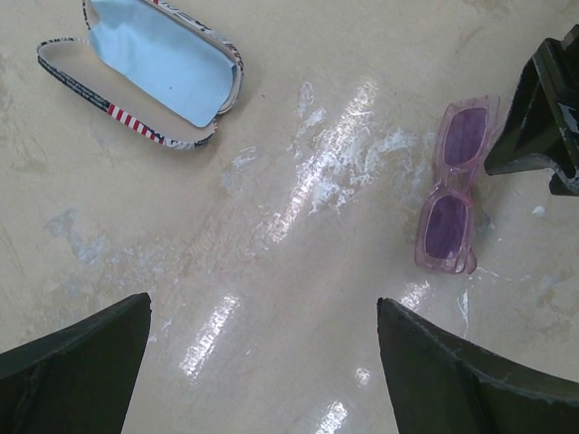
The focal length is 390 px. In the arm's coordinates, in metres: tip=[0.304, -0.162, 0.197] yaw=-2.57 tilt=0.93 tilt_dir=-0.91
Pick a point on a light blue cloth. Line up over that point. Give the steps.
Light blue cloth: at (139, 42)
Spot straight below the gripper: (295, 289)
Offset right in the picture ≈ -0.135 m
Offset up in the picture ≈ 0.215 m
Picture right, in the arm's axes = (cos(yaw), sin(yaw)) = (cos(-2.57), sin(-2.57)) = (-0.841, -0.541)
Picture up, in the arm's axes = (-sin(yaw), cos(yaw)) = (0.541, -0.841)
Move = offset right × picture right + offset up × picture up = -0.135 × (-0.841, -0.541) + 0.215 × (0.541, -0.841) = (0.230, -0.108) m
Target = tip + move = (0.304, -0.162) + (0.230, -0.108) = (0.534, -0.270) m
Length of the move = √(0.230² + (-0.108)²) = 0.254 m
Lined up to begin with (within 0.02 m)? 0.254 ≥ 0.02, so no
